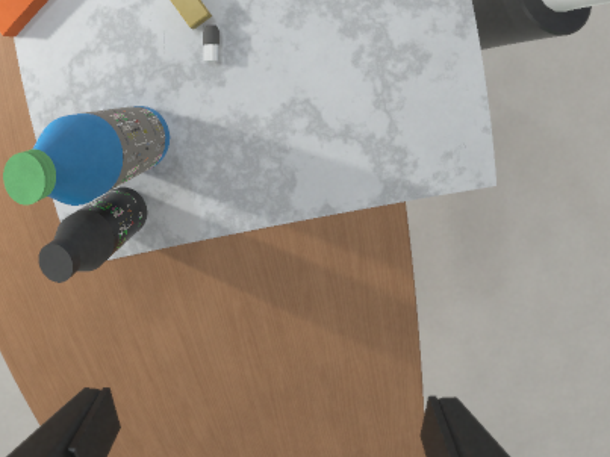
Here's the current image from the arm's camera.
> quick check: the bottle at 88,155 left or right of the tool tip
Left.
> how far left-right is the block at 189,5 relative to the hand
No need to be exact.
Left: 89 millimeters.
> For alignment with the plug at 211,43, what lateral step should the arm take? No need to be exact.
Left: 70 millimeters.
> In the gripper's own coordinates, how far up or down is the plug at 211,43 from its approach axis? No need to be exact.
Up: 133 millimeters.
